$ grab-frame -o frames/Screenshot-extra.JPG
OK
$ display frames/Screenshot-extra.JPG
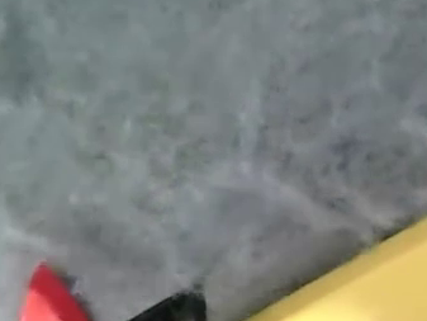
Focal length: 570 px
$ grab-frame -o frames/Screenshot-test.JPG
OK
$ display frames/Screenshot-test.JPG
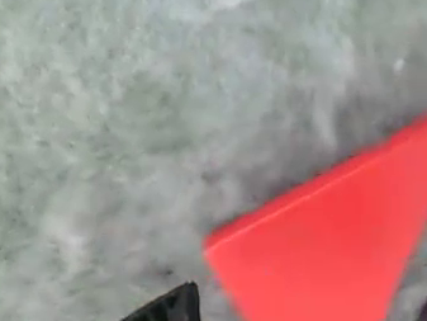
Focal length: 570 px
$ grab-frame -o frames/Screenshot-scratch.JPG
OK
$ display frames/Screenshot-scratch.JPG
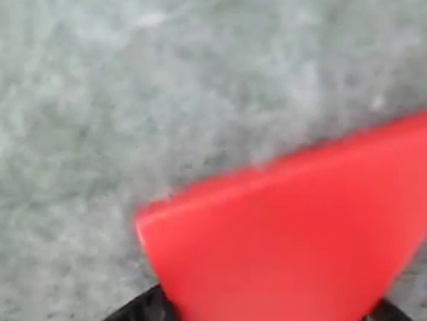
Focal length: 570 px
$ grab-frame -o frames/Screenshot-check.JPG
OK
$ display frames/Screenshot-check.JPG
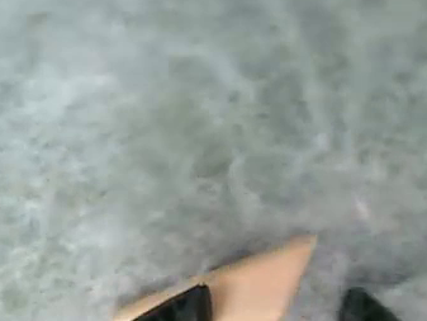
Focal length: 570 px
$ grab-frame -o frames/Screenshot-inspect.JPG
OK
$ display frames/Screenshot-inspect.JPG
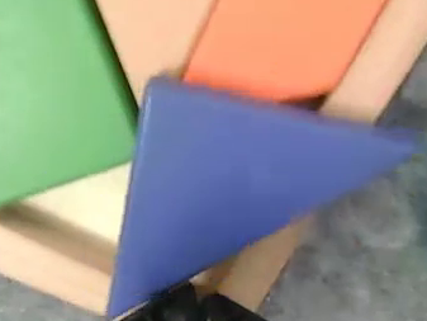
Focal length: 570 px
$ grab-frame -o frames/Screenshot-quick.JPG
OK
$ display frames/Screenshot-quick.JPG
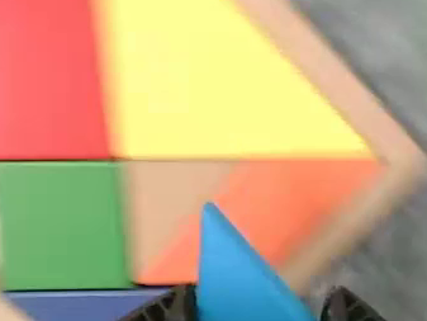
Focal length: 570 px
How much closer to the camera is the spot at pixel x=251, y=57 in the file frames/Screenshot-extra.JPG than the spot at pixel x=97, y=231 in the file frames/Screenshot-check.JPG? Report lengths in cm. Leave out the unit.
2.1
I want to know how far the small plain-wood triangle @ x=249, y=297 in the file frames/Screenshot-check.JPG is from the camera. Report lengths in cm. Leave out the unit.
11.8
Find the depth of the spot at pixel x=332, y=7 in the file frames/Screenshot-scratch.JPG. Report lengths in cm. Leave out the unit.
9.9
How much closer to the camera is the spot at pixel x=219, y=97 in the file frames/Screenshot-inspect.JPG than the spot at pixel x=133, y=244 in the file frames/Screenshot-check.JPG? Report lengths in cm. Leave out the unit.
2.5
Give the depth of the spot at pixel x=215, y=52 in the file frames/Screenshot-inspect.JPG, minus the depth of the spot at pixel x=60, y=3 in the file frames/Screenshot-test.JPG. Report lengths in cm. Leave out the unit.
-3.1
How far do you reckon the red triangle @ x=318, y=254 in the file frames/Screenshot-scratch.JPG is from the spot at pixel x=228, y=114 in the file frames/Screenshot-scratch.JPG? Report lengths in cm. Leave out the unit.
3.3
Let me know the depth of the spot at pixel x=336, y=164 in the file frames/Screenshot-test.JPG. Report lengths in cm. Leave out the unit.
14.2
